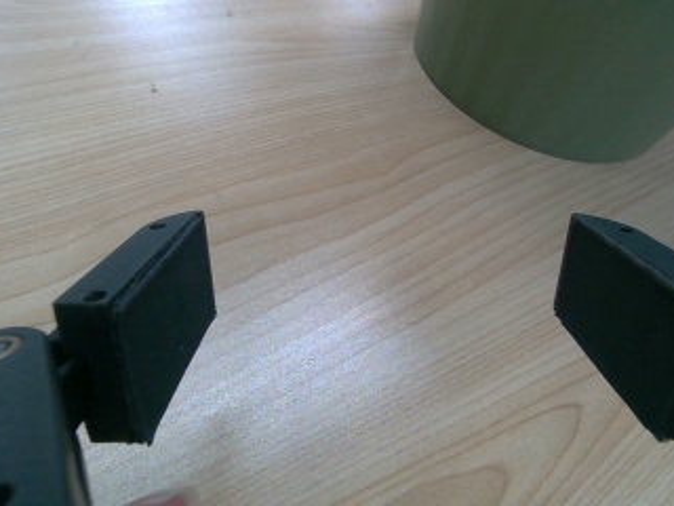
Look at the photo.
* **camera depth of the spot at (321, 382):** 15.1 cm
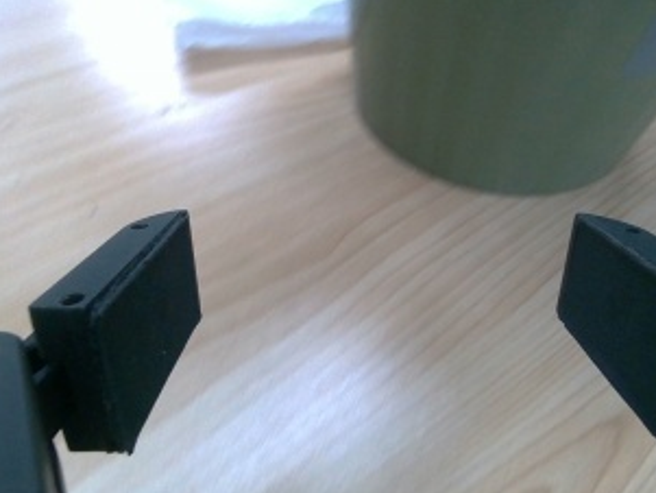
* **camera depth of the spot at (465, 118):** 20.4 cm
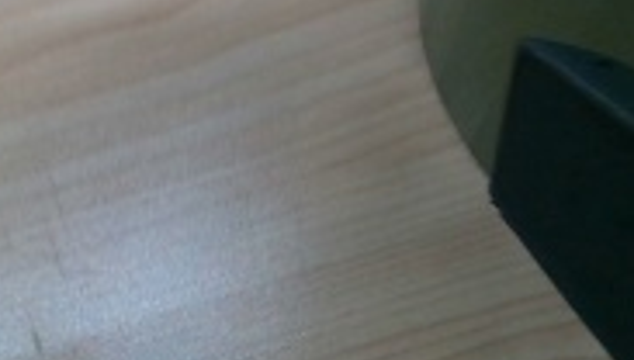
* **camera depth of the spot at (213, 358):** 14.4 cm
